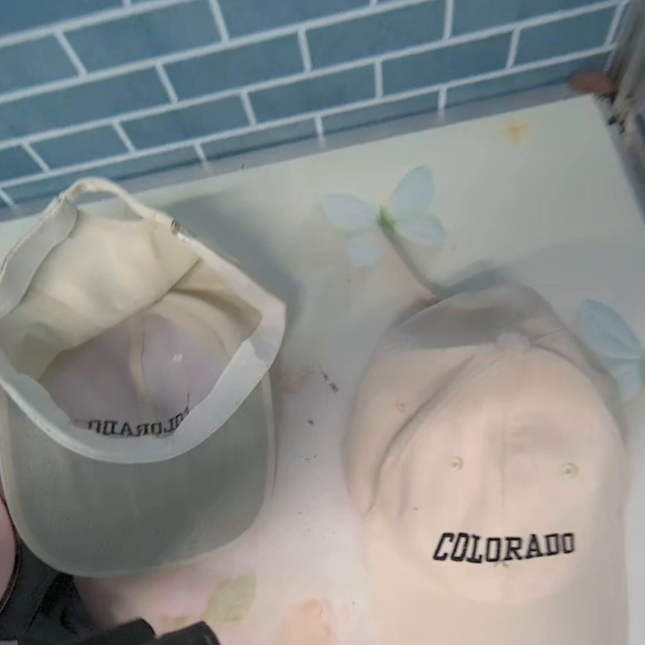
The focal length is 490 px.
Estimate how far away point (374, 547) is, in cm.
36.0
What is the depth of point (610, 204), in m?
0.439
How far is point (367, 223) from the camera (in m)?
0.461
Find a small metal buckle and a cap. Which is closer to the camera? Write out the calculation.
Small metal buckle: pixel (178, 229), depth ~ 37.6 cm
Cap: pixel (491, 476), depth ~ 29.8 cm
Compare the depths: 29.8 < 37.6
Answer: cap
